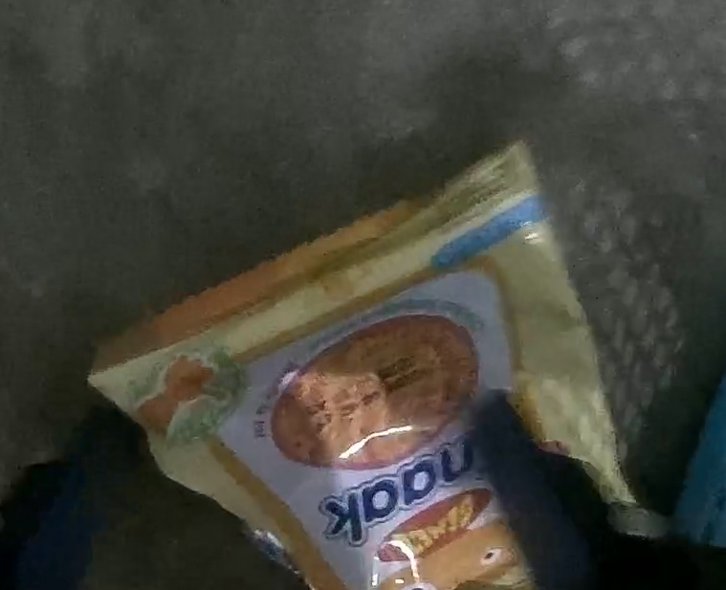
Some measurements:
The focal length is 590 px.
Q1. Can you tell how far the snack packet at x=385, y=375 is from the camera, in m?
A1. 0.101

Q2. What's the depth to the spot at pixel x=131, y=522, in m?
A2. 0.115

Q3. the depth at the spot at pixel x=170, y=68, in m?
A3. 0.102

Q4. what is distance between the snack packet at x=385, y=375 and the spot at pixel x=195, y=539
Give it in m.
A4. 0.059

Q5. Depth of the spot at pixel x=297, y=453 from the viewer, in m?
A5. 0.101

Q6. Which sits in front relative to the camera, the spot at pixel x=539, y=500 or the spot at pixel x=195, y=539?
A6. spot at pixel x=539, y=500

